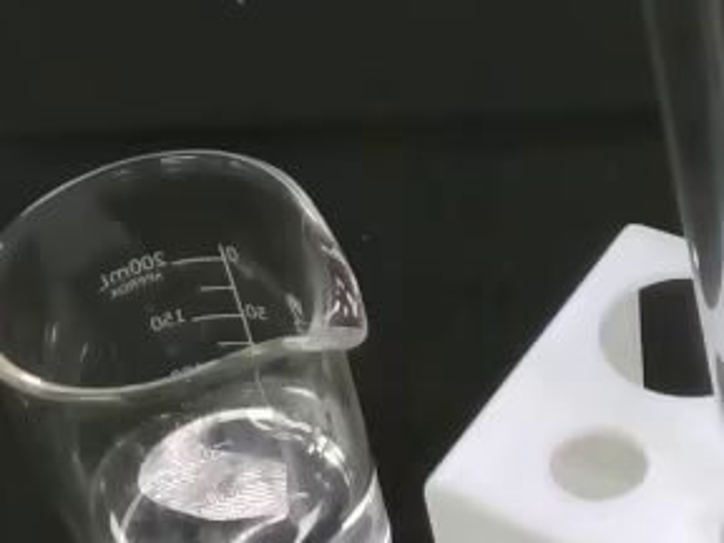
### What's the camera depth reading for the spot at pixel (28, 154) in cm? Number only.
48.4

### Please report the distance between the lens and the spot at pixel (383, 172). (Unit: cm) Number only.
45.0

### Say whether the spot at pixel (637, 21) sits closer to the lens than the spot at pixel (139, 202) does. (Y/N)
N.

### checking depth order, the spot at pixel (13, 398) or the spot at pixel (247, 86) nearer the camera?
spot at pixel (13, 398)

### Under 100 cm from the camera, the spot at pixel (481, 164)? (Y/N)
Y.

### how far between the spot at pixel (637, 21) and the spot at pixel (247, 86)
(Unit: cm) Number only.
12.5

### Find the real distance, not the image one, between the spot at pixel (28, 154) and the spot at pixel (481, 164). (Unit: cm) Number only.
14.4

